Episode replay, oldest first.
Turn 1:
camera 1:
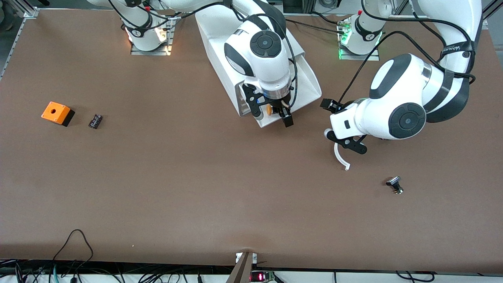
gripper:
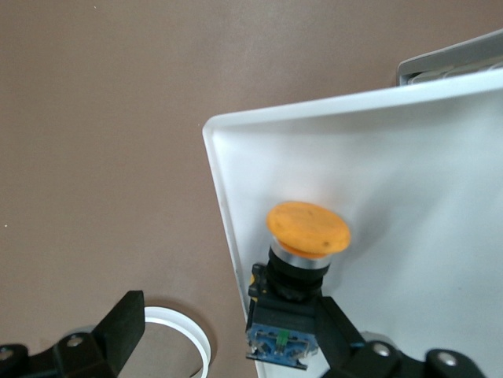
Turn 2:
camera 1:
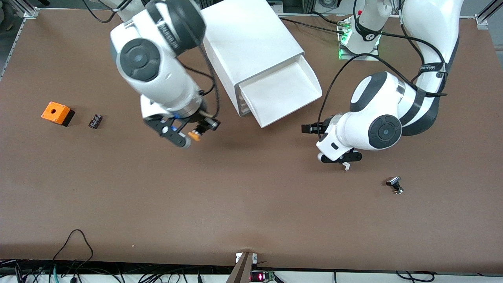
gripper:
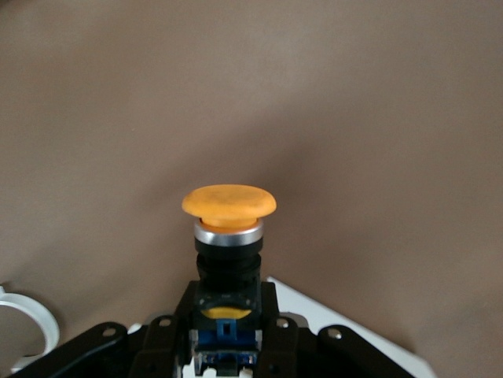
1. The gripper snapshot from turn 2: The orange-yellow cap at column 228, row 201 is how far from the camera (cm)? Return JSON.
{"value_cm": 13.7}
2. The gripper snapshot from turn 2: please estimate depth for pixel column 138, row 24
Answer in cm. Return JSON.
{"value_cm": 43.5}
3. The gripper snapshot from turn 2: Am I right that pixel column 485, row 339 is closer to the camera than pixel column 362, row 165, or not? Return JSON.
{"value": false}
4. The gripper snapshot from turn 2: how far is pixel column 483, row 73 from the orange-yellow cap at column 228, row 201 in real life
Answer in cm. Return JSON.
{"value_cm": 48.9}
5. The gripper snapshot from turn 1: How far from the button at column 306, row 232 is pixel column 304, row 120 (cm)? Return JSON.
{"value_cm": 5.0}
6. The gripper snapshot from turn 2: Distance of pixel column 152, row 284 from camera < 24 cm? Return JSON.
{"value": false}
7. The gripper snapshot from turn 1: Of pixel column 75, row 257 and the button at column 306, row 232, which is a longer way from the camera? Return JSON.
{"value": "pixel column 75, row 257"}
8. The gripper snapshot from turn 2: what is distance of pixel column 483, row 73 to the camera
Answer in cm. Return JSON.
{"value_cm": 43.7}
